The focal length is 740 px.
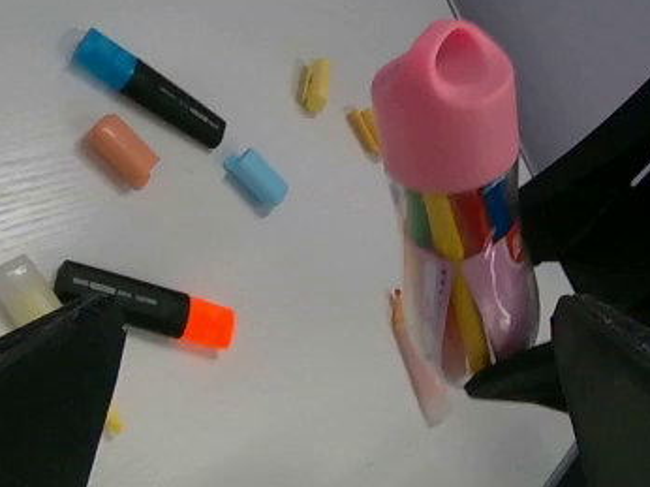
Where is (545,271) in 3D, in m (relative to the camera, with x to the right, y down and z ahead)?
(0.225, 0.029, 0.740)

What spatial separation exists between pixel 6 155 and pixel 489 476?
16.63 inches

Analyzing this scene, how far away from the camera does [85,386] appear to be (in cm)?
13.6

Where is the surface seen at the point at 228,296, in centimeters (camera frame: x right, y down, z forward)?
(-6.0, 3.3, 46.8)

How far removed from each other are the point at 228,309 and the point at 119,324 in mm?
289

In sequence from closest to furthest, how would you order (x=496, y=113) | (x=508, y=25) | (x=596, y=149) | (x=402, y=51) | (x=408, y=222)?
(x=496, y=113) → (x=408, y=222) → (x=596, y=149) → (x=402, y=51) → (x=508, y=25)

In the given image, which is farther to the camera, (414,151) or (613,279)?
(613,279)

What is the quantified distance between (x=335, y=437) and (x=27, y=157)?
25.7 cm

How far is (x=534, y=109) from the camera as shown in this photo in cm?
83.3

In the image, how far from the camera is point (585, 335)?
129mm

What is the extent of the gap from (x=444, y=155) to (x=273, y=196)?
30.5 centimetres

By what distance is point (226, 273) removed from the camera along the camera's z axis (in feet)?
1.552

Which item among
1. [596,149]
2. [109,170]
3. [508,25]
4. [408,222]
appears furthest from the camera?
[508,25]

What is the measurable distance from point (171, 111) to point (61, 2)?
9.2 centimetres

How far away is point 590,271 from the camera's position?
30.0cm

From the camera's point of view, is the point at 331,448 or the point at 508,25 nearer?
the point at 331,448

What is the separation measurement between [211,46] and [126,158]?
5.36 inches

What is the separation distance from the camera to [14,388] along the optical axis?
109 mm

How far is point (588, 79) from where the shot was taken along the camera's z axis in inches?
30.85

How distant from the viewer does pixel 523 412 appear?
0.641 m

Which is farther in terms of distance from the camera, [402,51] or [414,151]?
[402,51]

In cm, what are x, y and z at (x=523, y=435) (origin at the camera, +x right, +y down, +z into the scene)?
(17.2, 16.6, 63.0)

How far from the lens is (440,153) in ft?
0.671
